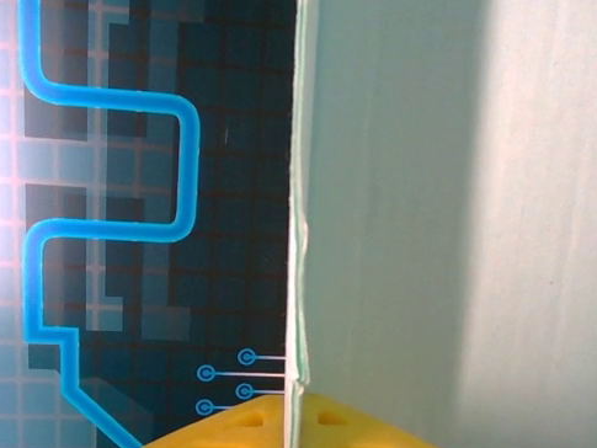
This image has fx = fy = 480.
> For this image, determine the depth of the surface at [30, 49]. (Unit: cm)
40.1 cm
> How far back from the lens is the surface at [131, 38], in cm?
41.1 cm
> How far from the camera would you say the surface at [282, 126] is, in cm?
44.0 cm
